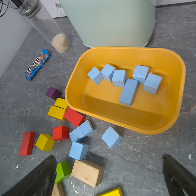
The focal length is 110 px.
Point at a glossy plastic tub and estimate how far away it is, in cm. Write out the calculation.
Location: (125, 54)
Edge pixels: (75, 65), (182, 100)
Span in the image = √((182 - 75)² + (100 - 65)²) = 113 px
Physical span ≈ 24.8 cm
Distance = focal length × physical span / span in the image = 110 × 24.8 / 113 = 24.1 cm
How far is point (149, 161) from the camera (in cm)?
21.9
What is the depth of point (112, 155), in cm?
24.5
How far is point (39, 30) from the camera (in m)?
0.350
